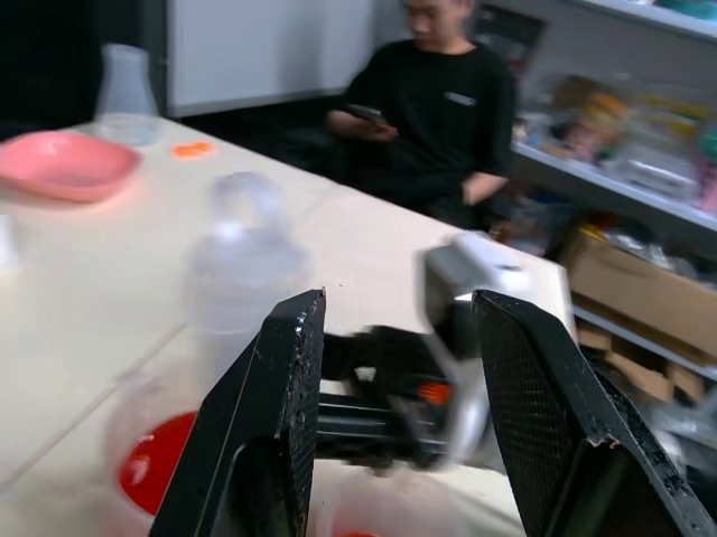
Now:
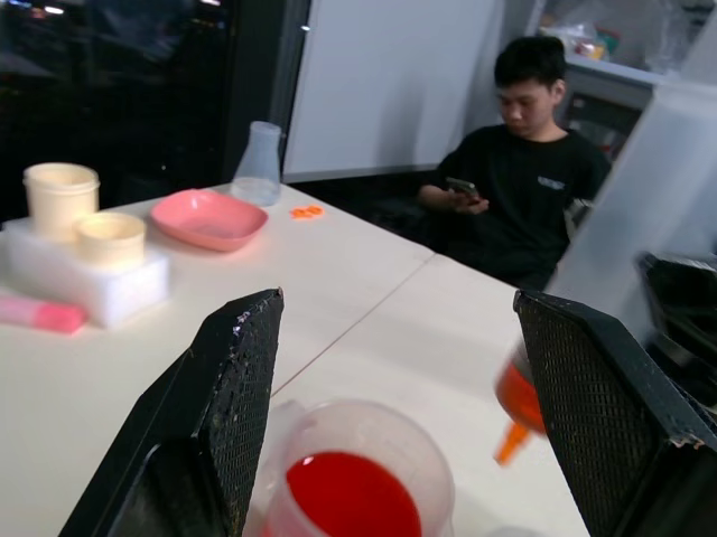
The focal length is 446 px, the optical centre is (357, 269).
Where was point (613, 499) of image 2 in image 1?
on the gripper
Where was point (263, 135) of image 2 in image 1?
[125, 61]
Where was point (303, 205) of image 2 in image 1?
[187, 141]
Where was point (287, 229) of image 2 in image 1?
[167, 171]
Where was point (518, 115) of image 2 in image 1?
[425, 28]
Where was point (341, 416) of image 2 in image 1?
[193, 384]
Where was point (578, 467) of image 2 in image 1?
on the gripper
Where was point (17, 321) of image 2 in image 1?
out of view
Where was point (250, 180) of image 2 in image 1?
[119, 116]
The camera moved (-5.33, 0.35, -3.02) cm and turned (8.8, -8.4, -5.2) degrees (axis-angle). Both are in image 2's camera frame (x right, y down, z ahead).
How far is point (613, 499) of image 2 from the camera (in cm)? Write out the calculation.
In image 1: it moves with the camera, so can't triangulate
Depth by eye ~ 6.6 cm
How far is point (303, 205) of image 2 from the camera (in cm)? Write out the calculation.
In image 1: (187, 141)
Lens distortion: small
Without the rotation = (187, 141) rotated by (-8.8, 8.4, 5.2) degrees = (271, 205)
Shift in x = 271 - 303 = -32 px
Pixels from centre = 271 - 357 = -86 px
Depth = (focal length * move right - pixels from centre * move ahead) / shift = (446 * (-5.33) - (-86) * (-3.02)) / (-32) = (-2377.18 - 259.72) / (-32) = -2636.9 / (-32) = 82.4 cm
